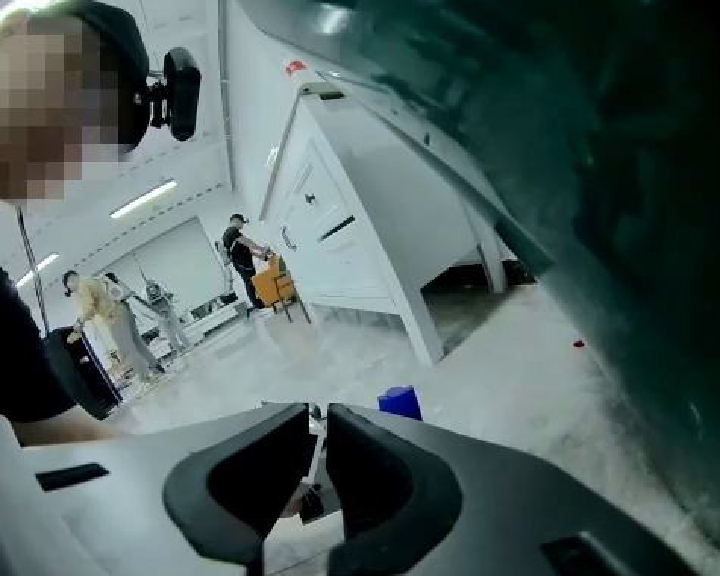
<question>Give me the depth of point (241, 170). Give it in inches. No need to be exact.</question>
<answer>130</answer>
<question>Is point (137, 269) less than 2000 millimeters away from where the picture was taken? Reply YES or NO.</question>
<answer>NO.</answer>
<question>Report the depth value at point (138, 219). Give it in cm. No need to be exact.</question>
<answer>333</answer>
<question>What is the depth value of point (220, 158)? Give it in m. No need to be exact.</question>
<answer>3.42</answer>
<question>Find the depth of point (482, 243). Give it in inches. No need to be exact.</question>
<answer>30</answer>
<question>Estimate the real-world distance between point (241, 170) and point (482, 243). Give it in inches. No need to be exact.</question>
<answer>156</answer>
